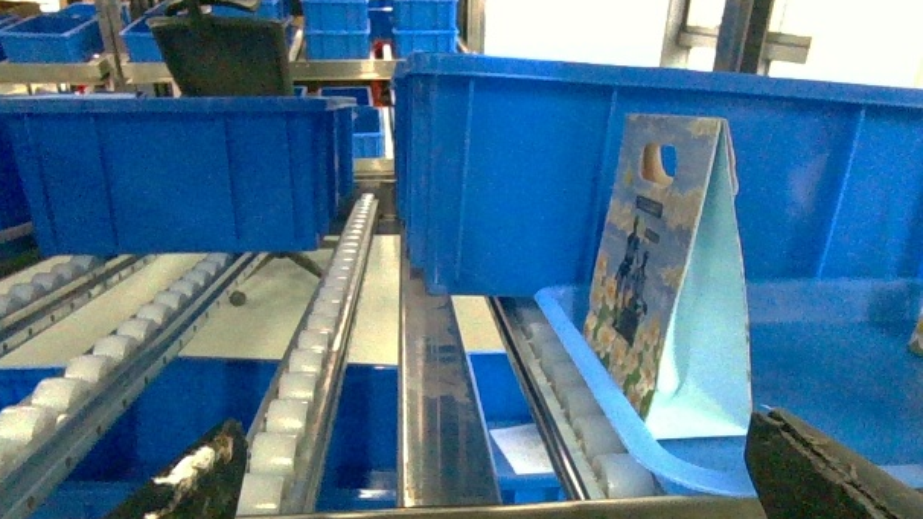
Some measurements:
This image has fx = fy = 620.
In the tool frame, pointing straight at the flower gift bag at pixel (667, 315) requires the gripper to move down.
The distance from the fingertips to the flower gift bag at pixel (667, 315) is 202 millimeters.
